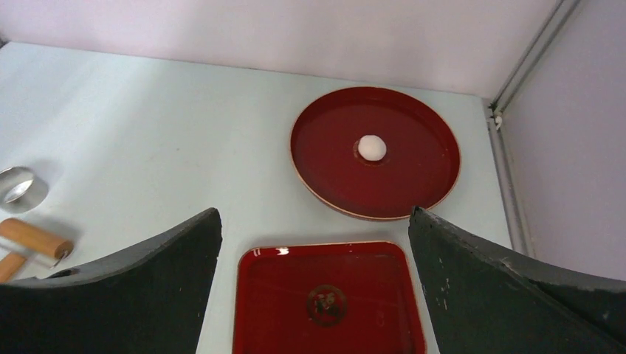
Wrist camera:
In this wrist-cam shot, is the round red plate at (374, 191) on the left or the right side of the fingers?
right
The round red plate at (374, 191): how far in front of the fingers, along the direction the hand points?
9.3 in
